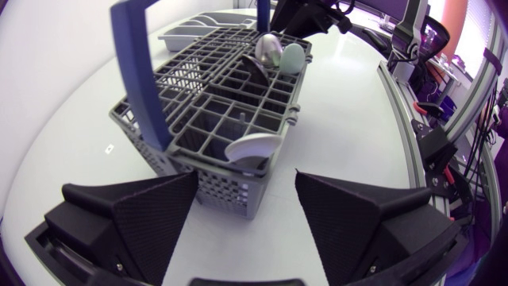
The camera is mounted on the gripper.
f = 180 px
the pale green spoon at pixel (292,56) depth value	14.4 cm
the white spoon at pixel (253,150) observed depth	8.8 cm
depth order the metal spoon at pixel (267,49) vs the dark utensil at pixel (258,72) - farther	the metal spoon
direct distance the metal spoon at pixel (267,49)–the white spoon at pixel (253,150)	11.1 cm
